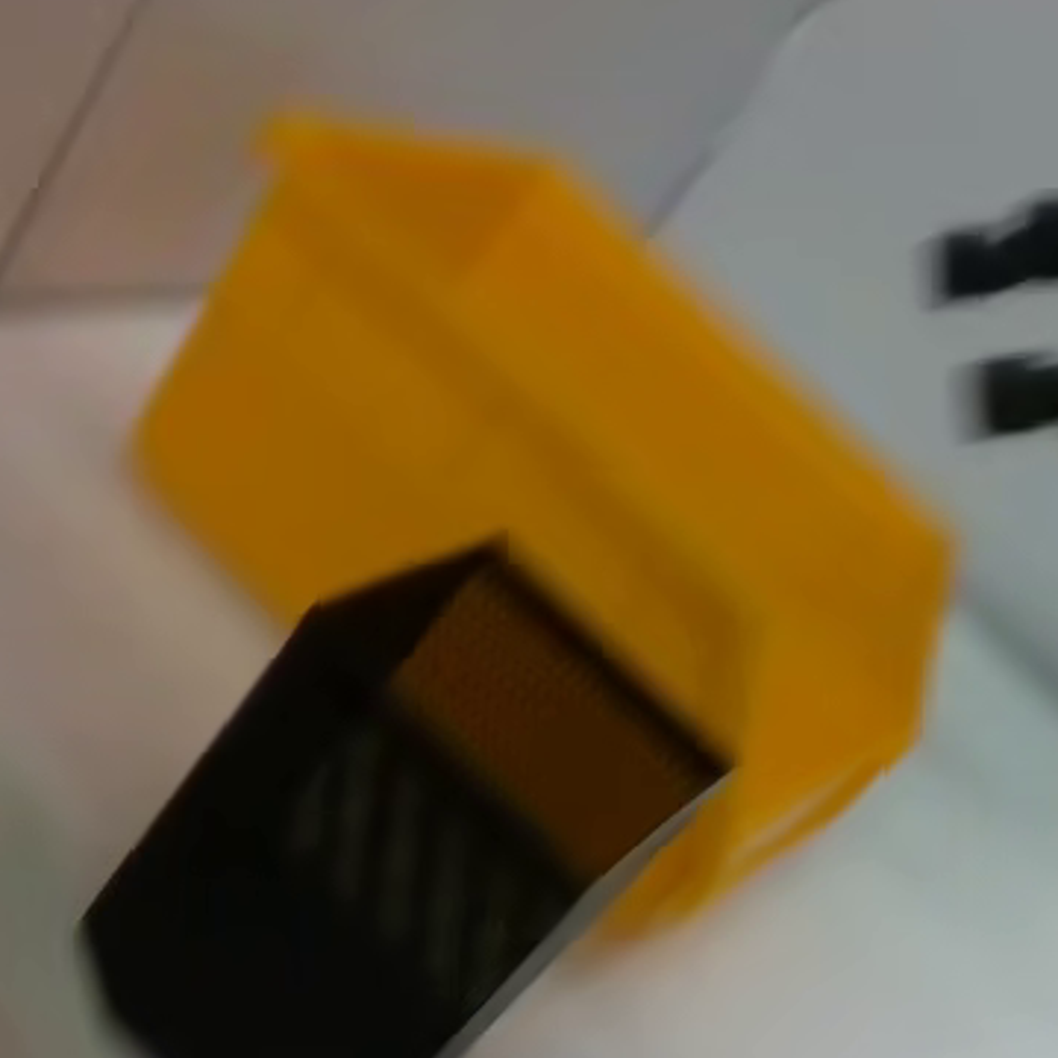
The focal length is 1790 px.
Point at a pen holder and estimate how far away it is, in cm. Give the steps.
Location: (377, 847)
Opposite edges: (232, 718), (515, 991)
Span in pixels = √((515 - 232)² + (991 - 718)²) = 393 px
True span ≈ 7.3 cm
Depth = focal length · true span / span in pixels = 1790 · 7.3 / 393 = 33.2 cm
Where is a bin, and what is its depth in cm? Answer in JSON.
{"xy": [553, 407], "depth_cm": 43.3}
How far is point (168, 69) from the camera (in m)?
0.52
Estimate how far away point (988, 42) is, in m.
0.80
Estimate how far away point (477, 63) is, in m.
0.65
